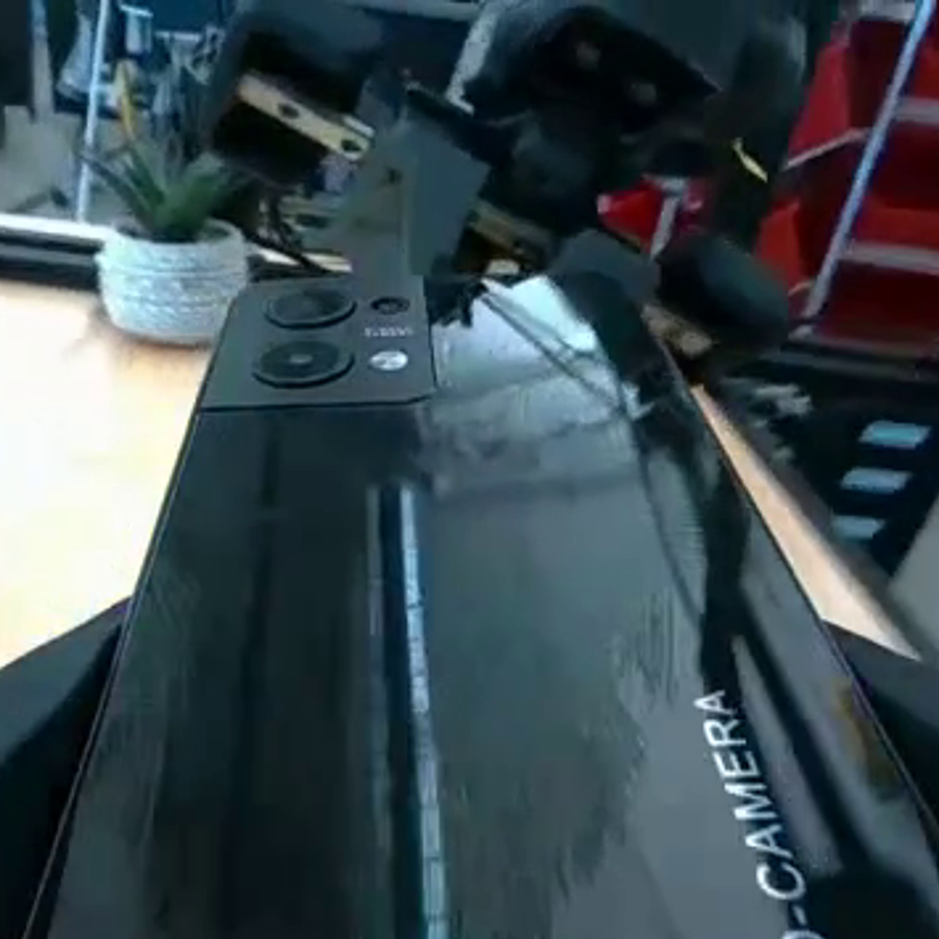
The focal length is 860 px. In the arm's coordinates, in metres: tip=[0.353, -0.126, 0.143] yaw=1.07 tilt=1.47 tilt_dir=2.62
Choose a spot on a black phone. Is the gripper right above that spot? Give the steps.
Black phone: at (443, 636)
Going straight down, the gripper lands at: (451, 634)
Offset right in the image ≈ -0.003 m
Offset up in the image ≈ -0.011 m
Image right, in the arm's axes = (cos(yaw), sin(yaw)) = (cos(1.07), sin(1.07)) = (0.480, 0.877)
Image up, in the arm's axes = (-sin(yaw), cos(yaw)) = (-0.877, 0.480)
Move = offset right × image right + offset up × image up = -0.003 × (0.480, 0.877) + (-0.011) × (-0.877, 0.480) = (0.008, -0.008) m
New position = tip + move = (0.353, -0.126) + (0.008, -0.008) = (0.361, -0.134) m
Length of the move = √(0.008² + (-0.008)²) = 0.011 m
Lined up (within 0.02 m)? 0.011 < 0.02, so yes
